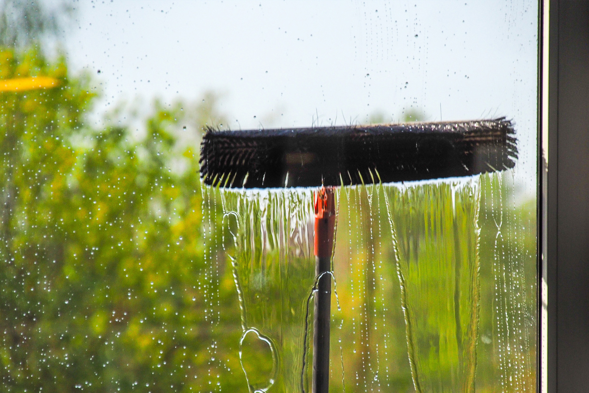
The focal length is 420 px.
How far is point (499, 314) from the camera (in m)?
0.601
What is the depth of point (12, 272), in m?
0.521
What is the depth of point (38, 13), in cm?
51.7
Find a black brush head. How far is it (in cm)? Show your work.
Position in the image: (355, 153)
Edges: (202, 163), (515, 146)
Size in the image = √((515 − 202)² + (163 − 146)²) = 313 px
Physical size ≈ 39.2 cm
Depth = focal length × physical size / size in the image = 420 × 39.2 / 313 = 52.6 cm
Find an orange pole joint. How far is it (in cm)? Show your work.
Position in the image: (324, 221)
Edges: (323, 257), (325, 187)
Size in the image = √((325 − 323)² + (257 − 187)²) = 70 px
Physical size ≈ 9.1 cm
Depth = focal length × physical size / size in the image = 420 × 9.1 / 70 = 54.6 cm
